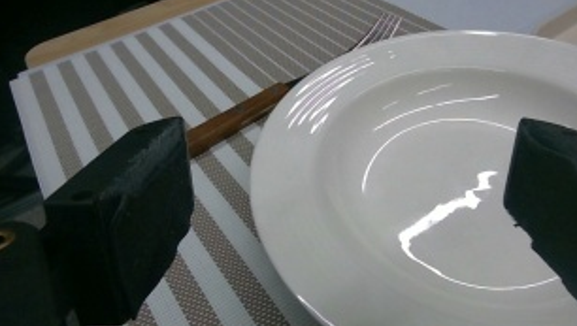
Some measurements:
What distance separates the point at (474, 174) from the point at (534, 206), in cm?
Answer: 12.2 cm
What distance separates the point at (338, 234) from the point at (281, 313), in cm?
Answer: 4.2 cm
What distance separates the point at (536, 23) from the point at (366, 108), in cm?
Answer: 18.3 cm
